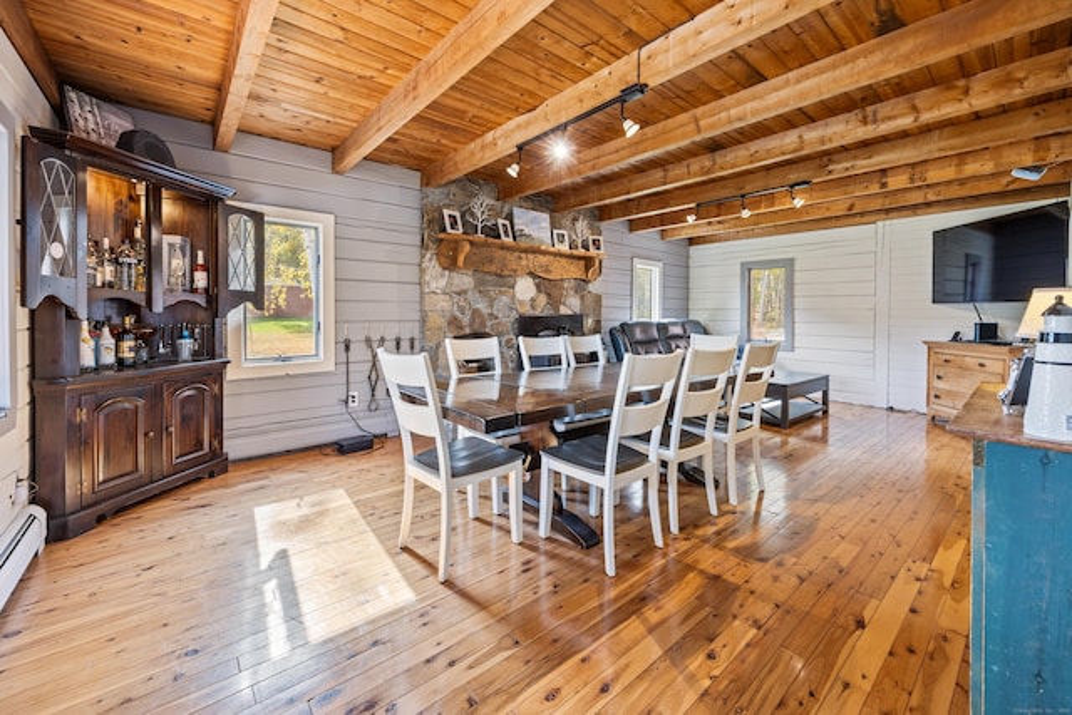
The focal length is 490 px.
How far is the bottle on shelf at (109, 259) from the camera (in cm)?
293.2
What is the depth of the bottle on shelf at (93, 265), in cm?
285.0
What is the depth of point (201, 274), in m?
3.428
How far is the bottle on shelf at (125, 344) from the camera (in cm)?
304.7
